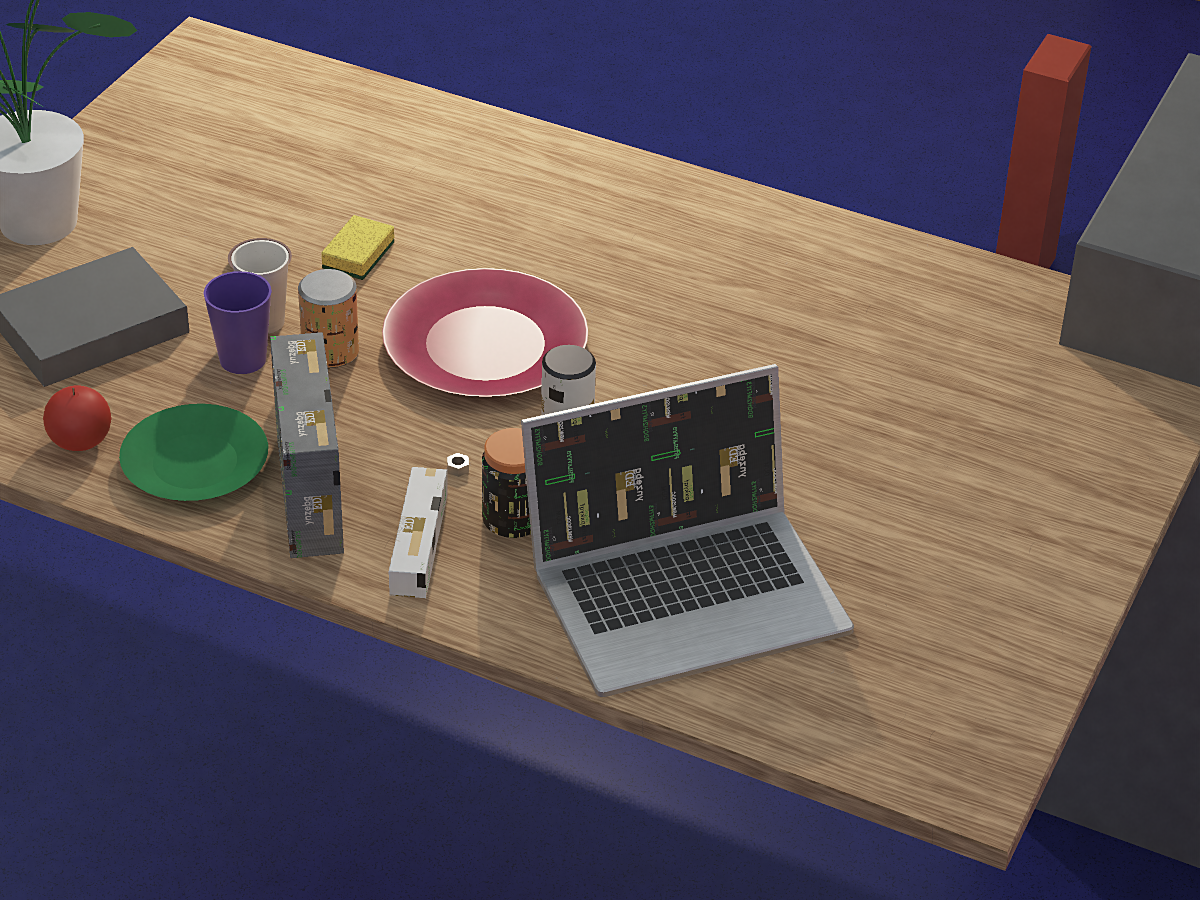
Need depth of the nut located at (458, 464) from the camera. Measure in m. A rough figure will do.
3.3 metres.
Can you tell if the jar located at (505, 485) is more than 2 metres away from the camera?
Yep.
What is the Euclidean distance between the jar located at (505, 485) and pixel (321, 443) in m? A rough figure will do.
0.2 metres.
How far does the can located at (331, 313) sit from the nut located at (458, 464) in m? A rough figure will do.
0.3 metres.
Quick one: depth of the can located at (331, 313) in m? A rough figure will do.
3.4 metres.
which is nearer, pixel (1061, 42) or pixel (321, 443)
Pixel (321, 443).
